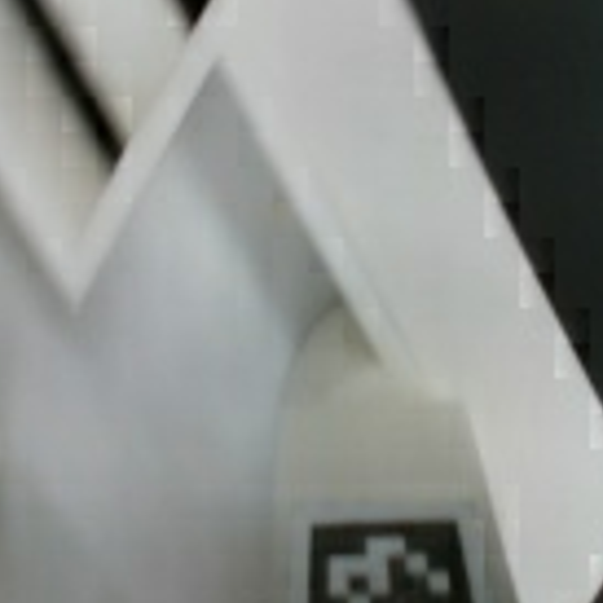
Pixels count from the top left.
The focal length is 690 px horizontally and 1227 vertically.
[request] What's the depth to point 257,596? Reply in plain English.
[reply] Looking through the camera, point 257,596 is about 15.4 cm away.
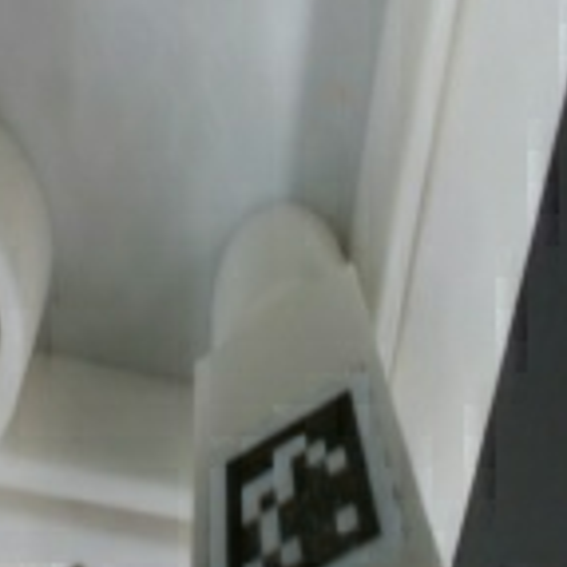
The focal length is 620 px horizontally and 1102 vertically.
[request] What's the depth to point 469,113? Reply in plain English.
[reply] Looking through the camera, point 469,113 is about 11.3 cm away.
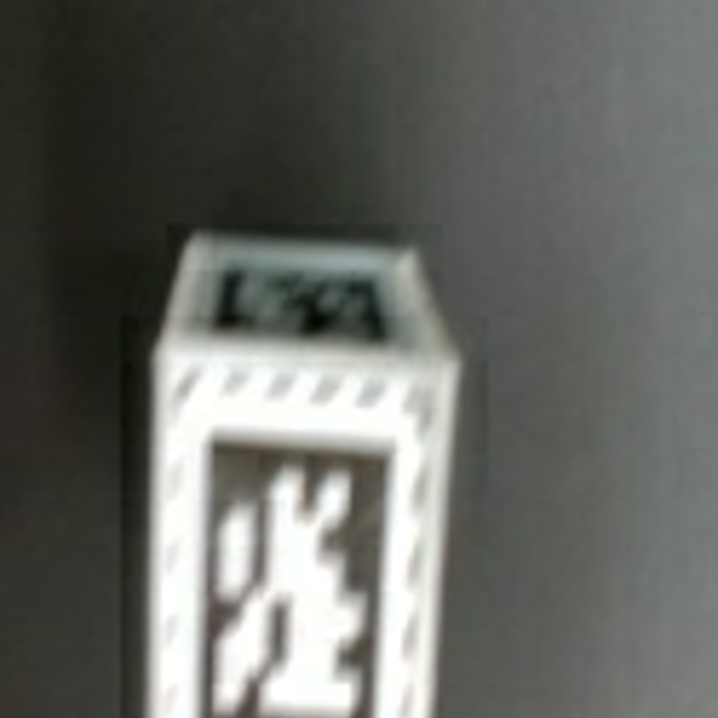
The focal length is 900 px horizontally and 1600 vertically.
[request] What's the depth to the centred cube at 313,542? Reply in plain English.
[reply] Looking through the camera, the centred cube at 313,542 is about 9.8 cm away.
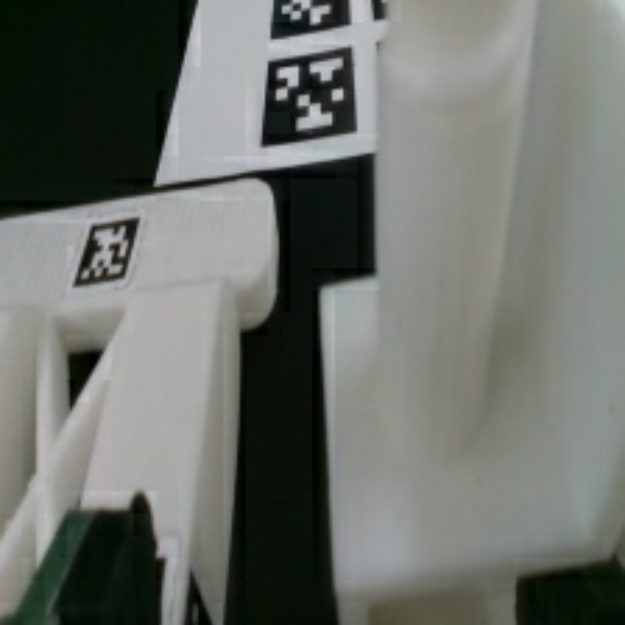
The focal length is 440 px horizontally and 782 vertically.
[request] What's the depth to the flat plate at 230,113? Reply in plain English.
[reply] Looking through the camera, the flat plate at 230,113 is about 23.3 cm away.
